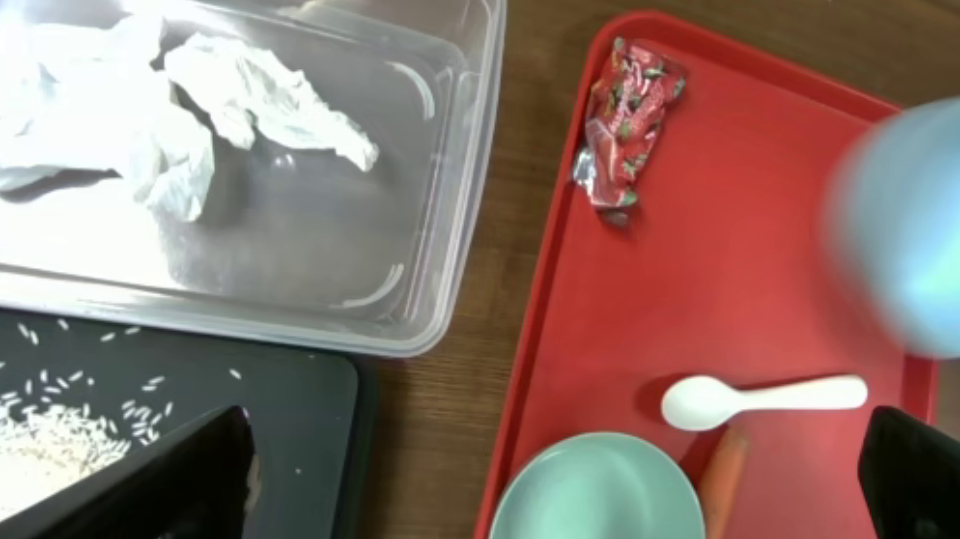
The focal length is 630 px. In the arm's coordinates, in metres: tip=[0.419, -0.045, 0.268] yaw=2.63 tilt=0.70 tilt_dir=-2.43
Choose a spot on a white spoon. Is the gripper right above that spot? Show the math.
White spoon: pixel (702, 402)
Where the gripper would land: (425, 366)
Offset right in the image ≈ 0.167 m
Offset up in the image ≈ -0.022 m
Image right, in the arm's axes = (cos(yaw), sin(yaw)) = (cos(2.63), sin(2.63)) = (-0.872, 0.490)
Image up, in the arm's axes = (-sin(yaw), cos(yaw)) = (-0.490, -0.872)
Move = offset right * image right + offset up * image up = 0.167 * (-0.872, 0.490) + (-0.022) * (-0.490, -0.872) = (-0.135, 0.101) m
Target = tip + move = (0.419, -0.045) + (-0.135, 0.101) = (0.284, 0.056) m
Distance to move = sqrt((-0.135)^2 + 0.101^2) = 0.169 m
Lined up (within 0.02 m)? 0.169 >= 0.02, so no
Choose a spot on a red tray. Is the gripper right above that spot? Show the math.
Red tray: pixel (702, 292)
Where the gripper would land: (425, 366)
Offset right in the image ≈ 0.176 m
Offset up in the image ≈ 0.047 m
Image right, in the arm's axes = (cos(yaw), sin(yaw)) = (cos(2.63), sin(2.63)) = (-0.872, 0.490)
Image up, in the arm's axes = (-sin(yaw), cos(yaw)) = (-0.490, -0.872)
Move = offset right * image right + offset up * image up = 0.176 * (-0.872, 0.490) + 0.047 * (-0.490, -0.872) = (-0.177, 0.045) m
Target = tip + move = (0.419, -0.045) + (-0.177, 0.045) = (0.242, 0.000) m
Distance to move = sqrt((-0.177)^2 + 0.045^2) = 0.183 m
Lined up (within 0.02 m)? 0.183 >= 0.02, so no
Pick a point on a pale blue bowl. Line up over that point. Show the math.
Pale blue bowl: pixel (597, 507)
Where the gripper would land: (425, 366)
Offset right in the image ≈ 0.099 m
Offset up in the image ≈ -0.078 m
Image right, in the arm's axes = (cos(yaw), sin(yaw)) = (cos(2.63), sin(2.63)) = (-0.872, 0.490)
Image up, in the arm's axes = (-sin(yaw), cos(yaw)) = (-0.490, -0.872)
Move = offset right * image right + offset up * image up = 0.099 * (-0.872, 0.490) + (-0.078) * (-0.490, -0.872) = (-0.048, 0.117) m
Target = tip + move = (0.419, -0.045) + (-0.048, 0.117) = (0.371, 0.072) m
Distance to move = sqrt((-0.048)^2 + 0.117^2) = 0.126 m
Lined up before the move (within 0.02 m)? 0.126 >= 0.02, so no
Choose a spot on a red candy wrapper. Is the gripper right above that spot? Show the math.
Red candy wrapper: pixel (636, 89)
Where the gripper would land: (425, 366)
Offset right in the image ≈ 0.123 m
Offset up in the image ≈ 0.175 m
Image right, in the arm's axes = (cos(yaw), sin(yaw)) = (cos(2.63), sin(2.63)) = (-0.872, 0.490)
Image up, in the arm's axes = (-sin(yaw), cos(yaw)) = (-0.490, -0.872)
Move = offset right * image right + offset up * image up = 0.123 * (-0.872, 0.490) + 0.175 * (-0.490, -0.872) = (-0.193, -0.092) m
Target = tip + move = (0.419, -0.045) + (-0.193, -0.092) = (0.226, -0.137) m
Distance to move = sqrt((-0.193)^2 + (-0.092)^2) = 0.214 m
Lined up (within 0.02 m)? 0.214 >= 0.02, so no
